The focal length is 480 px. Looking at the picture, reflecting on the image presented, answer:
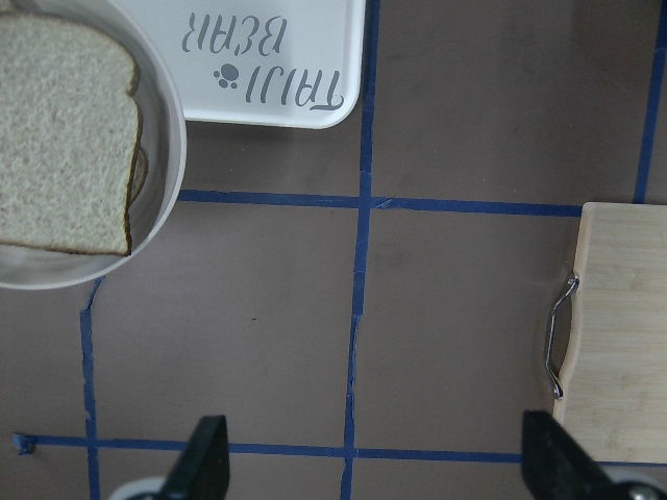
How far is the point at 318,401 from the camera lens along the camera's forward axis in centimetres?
45.0

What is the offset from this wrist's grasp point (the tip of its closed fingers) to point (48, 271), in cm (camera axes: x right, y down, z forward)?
(-18.6, -4.5, 12.9)

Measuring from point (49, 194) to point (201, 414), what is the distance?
0.880ft

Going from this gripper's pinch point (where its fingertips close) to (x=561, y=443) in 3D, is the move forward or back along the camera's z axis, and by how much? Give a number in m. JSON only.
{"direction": "back", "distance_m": 0.036}

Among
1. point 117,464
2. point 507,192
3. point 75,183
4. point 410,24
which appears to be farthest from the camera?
point 117,464

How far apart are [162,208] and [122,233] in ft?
0.09

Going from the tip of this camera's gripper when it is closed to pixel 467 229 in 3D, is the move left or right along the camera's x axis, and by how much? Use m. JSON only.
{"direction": "right", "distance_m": 0.101}

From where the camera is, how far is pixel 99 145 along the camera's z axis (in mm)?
258

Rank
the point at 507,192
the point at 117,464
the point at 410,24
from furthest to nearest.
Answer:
the point at 117,464 → the point at 507,192 → the point at 410,24

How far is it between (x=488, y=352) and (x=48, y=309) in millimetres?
397

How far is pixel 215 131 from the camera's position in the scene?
0.40 metres

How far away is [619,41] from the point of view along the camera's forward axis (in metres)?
0.39

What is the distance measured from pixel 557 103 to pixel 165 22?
0.33 metres

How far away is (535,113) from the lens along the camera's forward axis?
0.40 m

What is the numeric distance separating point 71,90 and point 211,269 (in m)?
0.20

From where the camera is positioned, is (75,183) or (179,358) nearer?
(75,183)

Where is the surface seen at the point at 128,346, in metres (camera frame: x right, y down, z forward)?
(-0.191, 0.090, 0.435)

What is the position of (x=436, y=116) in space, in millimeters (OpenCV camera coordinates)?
(81, -109, 402)

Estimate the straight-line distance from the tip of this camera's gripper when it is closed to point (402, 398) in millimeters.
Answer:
305

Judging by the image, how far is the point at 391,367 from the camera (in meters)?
0.44

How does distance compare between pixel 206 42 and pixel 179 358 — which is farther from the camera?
pixel 179 358

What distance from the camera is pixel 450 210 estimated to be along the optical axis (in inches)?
16.42

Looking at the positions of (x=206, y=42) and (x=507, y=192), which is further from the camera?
(x=507, y=192)

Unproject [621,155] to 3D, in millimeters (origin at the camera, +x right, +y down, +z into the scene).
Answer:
(240, -78, 409)

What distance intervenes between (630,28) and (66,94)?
0.42 metres

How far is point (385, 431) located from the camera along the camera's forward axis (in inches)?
17.94

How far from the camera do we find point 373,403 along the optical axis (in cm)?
45.0
